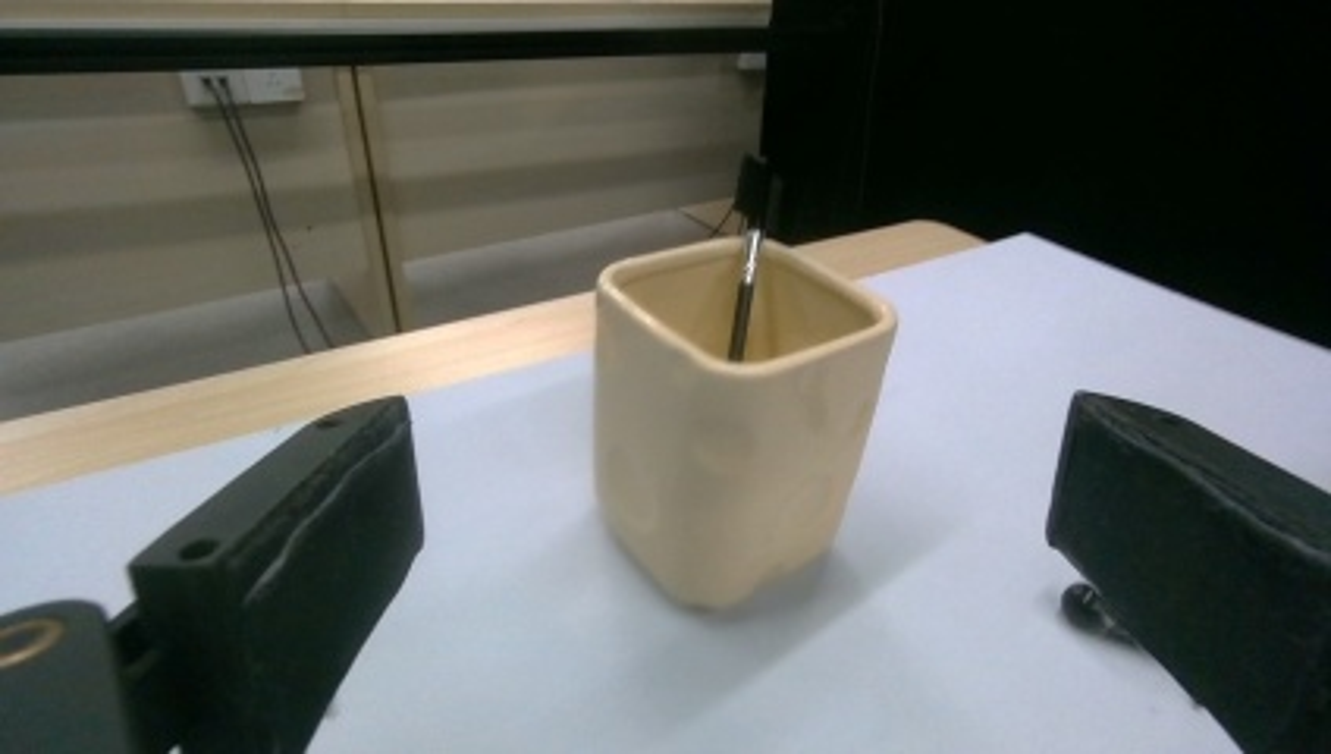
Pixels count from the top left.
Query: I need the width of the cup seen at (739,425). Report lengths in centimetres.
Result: Roughly 9.5cm.
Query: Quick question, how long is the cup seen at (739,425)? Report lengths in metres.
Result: About 0.136m, I think.
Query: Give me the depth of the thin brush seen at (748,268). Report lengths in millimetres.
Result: The thin brush seen at (748,268) sits about 256mm away.
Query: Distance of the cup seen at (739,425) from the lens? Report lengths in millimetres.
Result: Close to 194mm.
